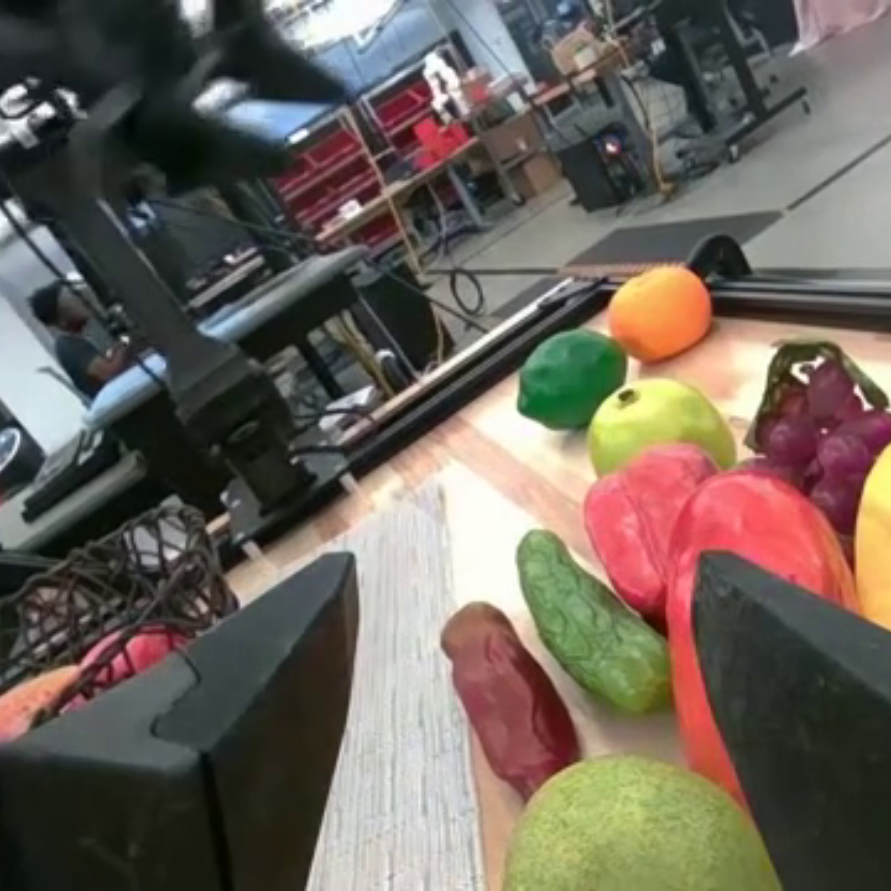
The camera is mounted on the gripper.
Can you estimate how wide the produce seen at [610, 652] actually is? Use a full sentence. In reality, the produce seen at [610, 652] is 1.4 in wide.
The produce seen at [610, 652] to the red bell pepper seen at [637, 496], how far? Reply in plain English. Straight-line distance, the produce seen at [610, 652] to the red bell pepper seen at [637, 496]: 3.0 in.
